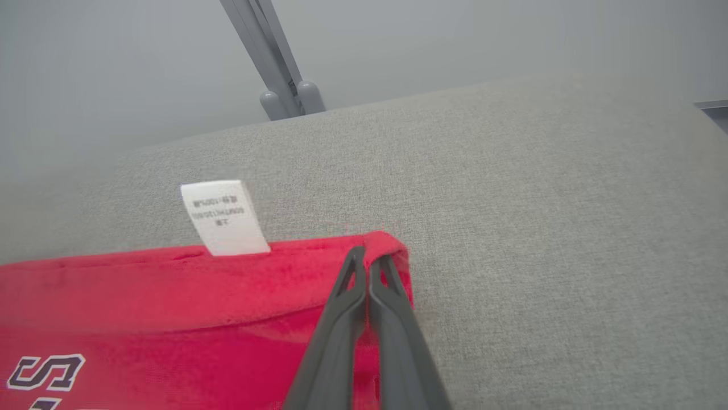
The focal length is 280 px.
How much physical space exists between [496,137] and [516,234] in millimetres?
86

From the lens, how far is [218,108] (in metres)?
0.551

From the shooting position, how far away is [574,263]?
154 mm

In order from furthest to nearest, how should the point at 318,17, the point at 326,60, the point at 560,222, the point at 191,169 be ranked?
the point at 326,60 > the point at 318,17 > the point at 191,169 > the point at 560,222

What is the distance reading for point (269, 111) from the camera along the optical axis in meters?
0.546

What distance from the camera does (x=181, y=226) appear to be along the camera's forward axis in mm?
218

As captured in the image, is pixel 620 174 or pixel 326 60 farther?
pixel 326 60

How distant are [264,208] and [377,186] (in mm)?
87

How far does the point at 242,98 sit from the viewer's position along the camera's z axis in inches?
21.04

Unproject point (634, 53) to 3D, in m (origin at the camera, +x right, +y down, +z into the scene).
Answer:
(0.449, -0.286, 0.438)

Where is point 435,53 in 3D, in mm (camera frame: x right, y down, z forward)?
(120, -286, 460)

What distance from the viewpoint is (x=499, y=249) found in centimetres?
16.5

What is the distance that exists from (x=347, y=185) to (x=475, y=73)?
1.366 feet

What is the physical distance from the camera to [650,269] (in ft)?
0.479

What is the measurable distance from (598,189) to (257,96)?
54.9cm

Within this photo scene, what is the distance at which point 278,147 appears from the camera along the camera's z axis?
0.254 meters

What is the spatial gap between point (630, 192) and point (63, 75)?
2.702 feet

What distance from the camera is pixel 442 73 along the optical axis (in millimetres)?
489

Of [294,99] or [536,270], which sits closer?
[536,270]

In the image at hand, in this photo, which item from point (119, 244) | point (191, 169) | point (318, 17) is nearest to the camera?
point (119, 244)

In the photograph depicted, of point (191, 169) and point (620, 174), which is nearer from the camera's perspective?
point (620, 174)

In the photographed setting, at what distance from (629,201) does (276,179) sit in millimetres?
245

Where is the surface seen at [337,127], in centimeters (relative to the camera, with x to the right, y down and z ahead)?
(-2.4, -9.0, 25.6)
